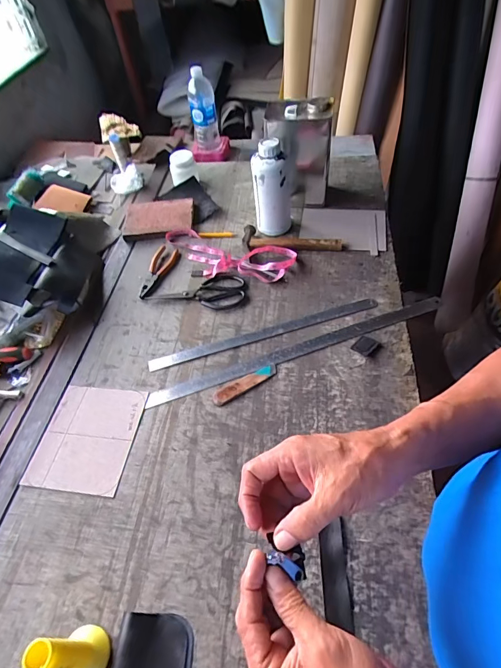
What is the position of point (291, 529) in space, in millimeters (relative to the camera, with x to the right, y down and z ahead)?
(30, 144, 284)

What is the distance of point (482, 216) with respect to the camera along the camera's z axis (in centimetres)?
166.0

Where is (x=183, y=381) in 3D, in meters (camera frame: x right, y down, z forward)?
(-0.129, 0.092, 0.741)

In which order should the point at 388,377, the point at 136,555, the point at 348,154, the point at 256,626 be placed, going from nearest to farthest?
the point at 256,626 → the point at 136,555 → the point at 388,377 → the point at 348,154

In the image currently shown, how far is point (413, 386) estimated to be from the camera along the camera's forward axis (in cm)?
68.8

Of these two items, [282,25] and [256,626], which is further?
[282,25]

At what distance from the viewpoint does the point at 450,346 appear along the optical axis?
165.5 cm

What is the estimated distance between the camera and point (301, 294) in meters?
0.87

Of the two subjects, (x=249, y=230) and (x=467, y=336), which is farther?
(x=467, y=336)

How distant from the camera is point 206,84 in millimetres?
1181

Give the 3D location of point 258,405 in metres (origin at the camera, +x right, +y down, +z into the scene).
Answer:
(0.014, 0.130, 0.694)

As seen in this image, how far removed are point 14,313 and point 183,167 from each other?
63.9 centimetres

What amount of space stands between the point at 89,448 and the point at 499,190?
5.874 ft

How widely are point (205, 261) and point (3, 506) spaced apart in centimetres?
64.3

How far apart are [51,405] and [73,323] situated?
196 mm

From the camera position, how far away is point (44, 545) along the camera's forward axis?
576 millimetres

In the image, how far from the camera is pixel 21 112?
58.39 inches

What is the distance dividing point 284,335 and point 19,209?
71.9 centimetres

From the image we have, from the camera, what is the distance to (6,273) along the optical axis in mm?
825

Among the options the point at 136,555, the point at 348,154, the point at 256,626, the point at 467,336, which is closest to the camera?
the point at 256,626

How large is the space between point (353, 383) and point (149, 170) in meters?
1.03

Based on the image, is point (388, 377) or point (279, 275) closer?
point (388, 377)

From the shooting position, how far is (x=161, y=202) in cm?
110.9
